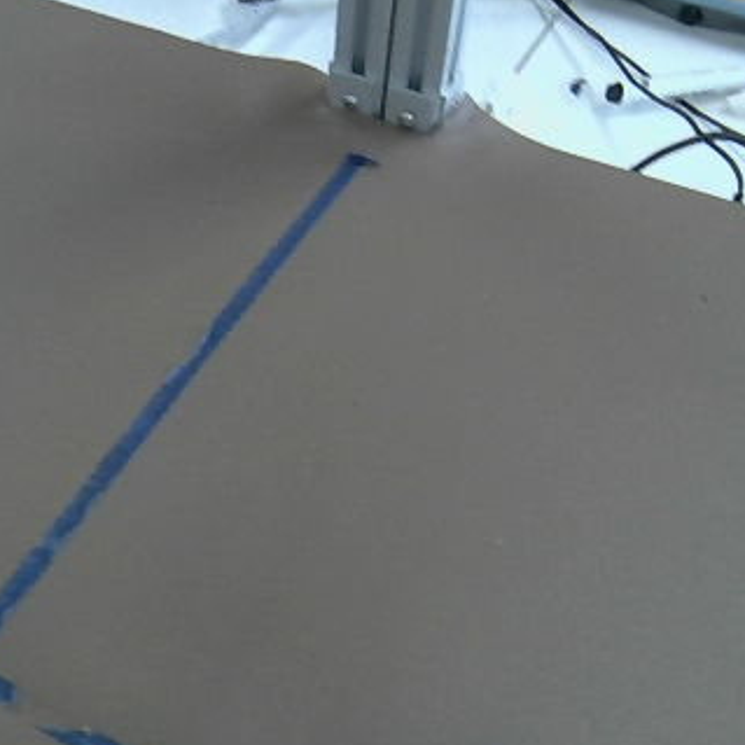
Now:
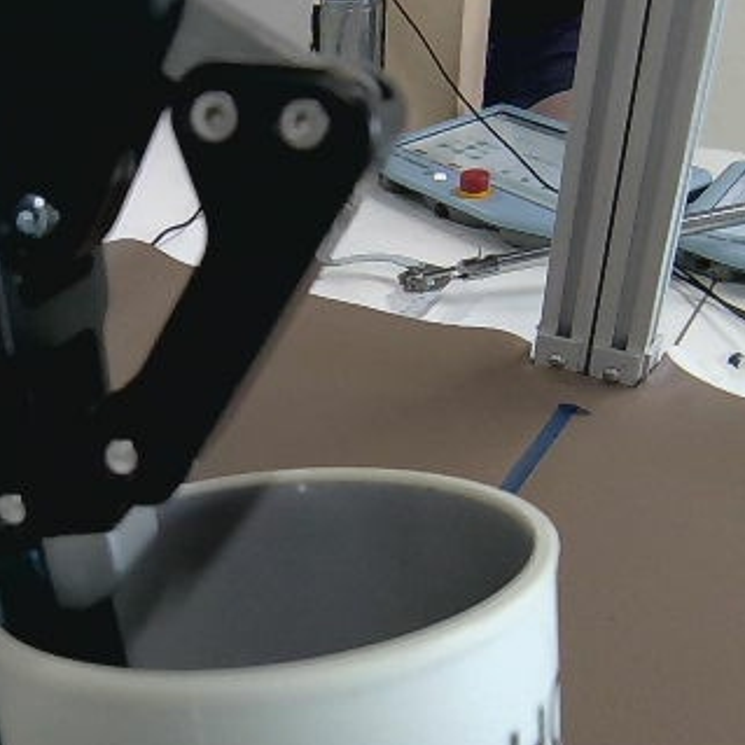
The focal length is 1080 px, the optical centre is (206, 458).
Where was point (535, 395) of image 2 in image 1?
[326, 144]
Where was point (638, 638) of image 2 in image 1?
[375, 424]
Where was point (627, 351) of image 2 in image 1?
[421, 92]
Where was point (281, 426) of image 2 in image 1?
[44, 181]
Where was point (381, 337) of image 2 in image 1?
[171, 70]
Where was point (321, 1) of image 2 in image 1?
out of view
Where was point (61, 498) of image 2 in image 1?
out of view
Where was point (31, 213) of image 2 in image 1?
out of view
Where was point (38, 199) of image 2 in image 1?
out of view
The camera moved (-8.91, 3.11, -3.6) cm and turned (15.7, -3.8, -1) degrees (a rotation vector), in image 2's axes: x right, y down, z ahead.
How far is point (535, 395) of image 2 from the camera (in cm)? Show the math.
Same point in image 1: (326, 144)
Lens distortion: small
Without the rotation = (326, 144) rotated by (-15.7, 3.8, 1) degrees = (396, 450)
Parallax in x = 396 − 535 = -139 px
Pixels from centre = 396 − 206 = 190 px
Depth = (focal length × move right − pixels from centre × move ahead) ÷ parallax = (1080 × (-8.91) − 190 × (-3.6)) ÷ (-139) = (-9622.8 − (-684)) ÷ (-139) = -8938.8 ÷ (-139) = 64.3 cm
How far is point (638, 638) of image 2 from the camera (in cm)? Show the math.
Same point in image 1: (375, 424)
Lens distortion: small
Without the rotation = (375, 424) rotated by (-15.7, 3.8, 1) degrees = (454, 731)
Parallax in x = 454 − 638 = -184 px
Pixels from centre = 454 − 206 = 248 px
Depth = (focal length × move right − pixels from centre × move ahead) ÷ parallax = (1080 × (-8.91) − 248 × (-3.6)) ÷ (-184) = (-9622.8 − (-892.8)) ÷ (-184) = -8730 ÷ (-184) = 47.4 cm
